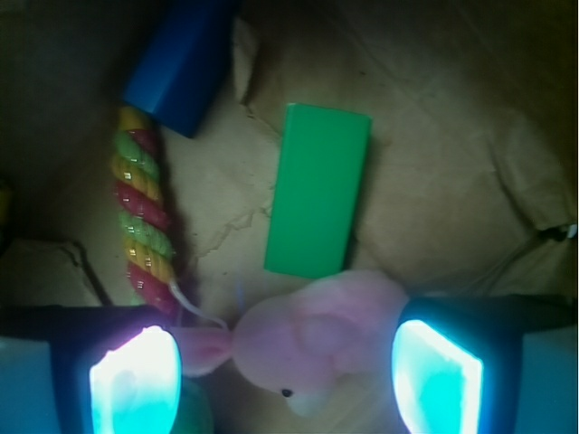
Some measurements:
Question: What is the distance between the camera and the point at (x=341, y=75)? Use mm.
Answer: About 122 millimeters.

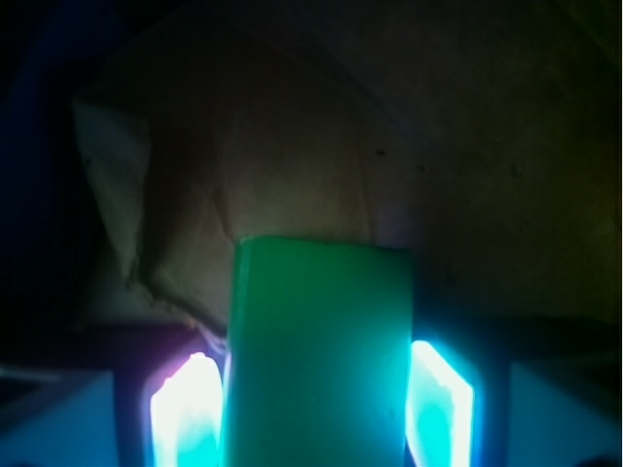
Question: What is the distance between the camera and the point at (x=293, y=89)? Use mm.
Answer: About 77 millimeters.

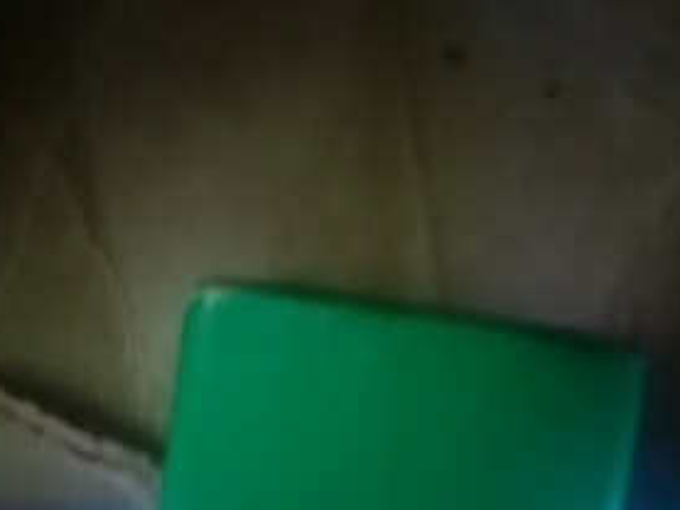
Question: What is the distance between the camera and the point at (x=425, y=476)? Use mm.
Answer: About 59 millimeters.

